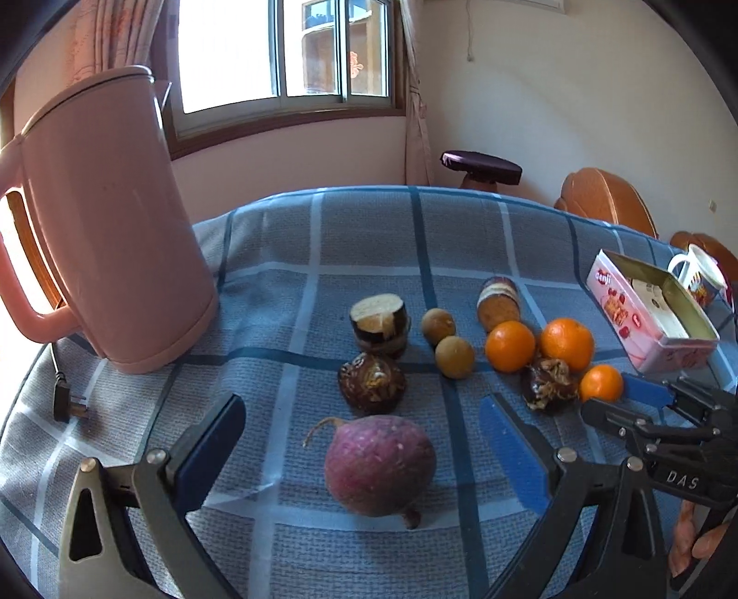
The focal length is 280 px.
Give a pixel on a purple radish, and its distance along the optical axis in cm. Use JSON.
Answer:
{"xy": [379, 463], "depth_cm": 9.5}

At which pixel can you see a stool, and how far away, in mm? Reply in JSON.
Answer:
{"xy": [480, 168], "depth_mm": 1586}

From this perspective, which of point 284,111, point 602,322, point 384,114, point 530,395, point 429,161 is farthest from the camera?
point 429,161

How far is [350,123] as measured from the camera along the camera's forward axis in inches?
54.05

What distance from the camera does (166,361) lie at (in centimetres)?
19.0

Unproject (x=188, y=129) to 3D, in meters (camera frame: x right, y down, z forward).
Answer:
(-0.617, -0.666, 0.705)

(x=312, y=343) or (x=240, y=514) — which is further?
(x=312, y=343)

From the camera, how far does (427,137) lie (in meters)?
1.950

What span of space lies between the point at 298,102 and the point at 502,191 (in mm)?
1859

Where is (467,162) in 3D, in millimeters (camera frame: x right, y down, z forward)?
(720, -1025, 1598)

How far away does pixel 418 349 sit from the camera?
0.667ft

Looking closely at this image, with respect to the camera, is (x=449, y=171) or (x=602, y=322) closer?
(x=602, y=322)

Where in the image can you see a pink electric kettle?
(106, 221)

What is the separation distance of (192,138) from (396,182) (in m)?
1.692

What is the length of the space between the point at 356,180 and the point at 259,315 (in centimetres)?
165.6

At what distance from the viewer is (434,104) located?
1.864 metres

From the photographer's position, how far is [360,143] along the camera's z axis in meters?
1.520

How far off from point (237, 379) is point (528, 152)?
2.571 metres

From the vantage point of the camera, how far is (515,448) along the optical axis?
0.076 meters

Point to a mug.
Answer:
[701,277]

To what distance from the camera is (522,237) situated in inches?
10.84
